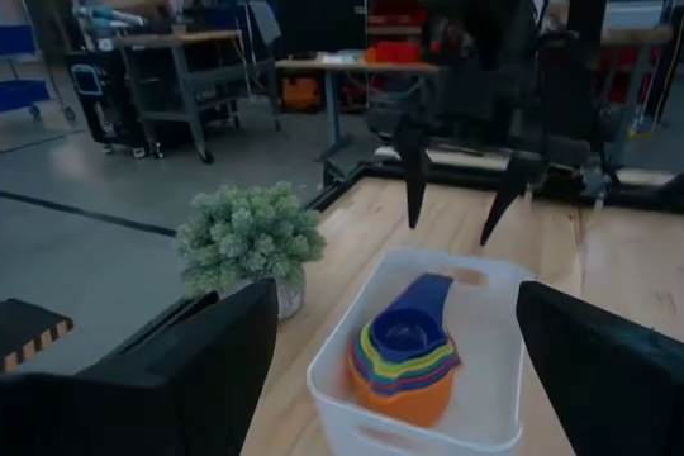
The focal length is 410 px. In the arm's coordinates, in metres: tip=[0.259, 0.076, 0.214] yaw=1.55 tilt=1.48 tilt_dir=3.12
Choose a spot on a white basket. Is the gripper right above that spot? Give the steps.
White basket: at (478, 430)
Spot straight below the gripper: below the image
Gap right in the image ≈ 0.066 m
Gap up in the image ≈ 0.125 m
Image right, in the arm's axes = (cos(yaw), sin(yaw)) = (cos(1.55), sin(1.55)) = (0.021, 1.000)
Image up, in the arm's axes = (-sin(yaw), cos(yaw)) = (-1.000, 0.021)
Move = gap right × image right + gap up × image up = 0.066 × (0.021, 1.000) + 0.125 × (-1.000, 0.021) = (-0.124, 0.069) m
Goal = tip + move = (0.259, 0.076) + (-0.124, 0.069) = (0.135, 0.145) m
Length of the move = √((-0.124)² + 0.069²) = 0.142 m
Lined up (within 0.02 m)? 0.142 ≥ 0.02, so no
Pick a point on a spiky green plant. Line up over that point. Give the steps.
Spiky green plant: at (250, 238)
Spot straight below the gripper: below the image
Gap right in the image ≈ -0.122 m
Gap up in the image ≈ 0.243 m
Image right, in the arm's axes = (cos(yaw), sin(yaw)) = (cos(1.55), sin(1.55)) = (0.021, 1.000)
Image up, in the arm's axes = (-sin(yaw), cos(yaw)) = (-1.000, 0.021)
Move = gap right × image right + gap up × image up = -0.122 × (0.021, 1.000) + 0.243 × (-1.000, 0.021) = (-0.246, -0.117) m
Goal = tip + move = (0.259, 0.076) + (-0.246, -0.117) = (0.013, -0.041) m
Length of the move = √((-0.246)² + (-0.117)²) = 0.272 m
Lined up already (within 0.02 m)? 0.272 ≥ 0.02, so no
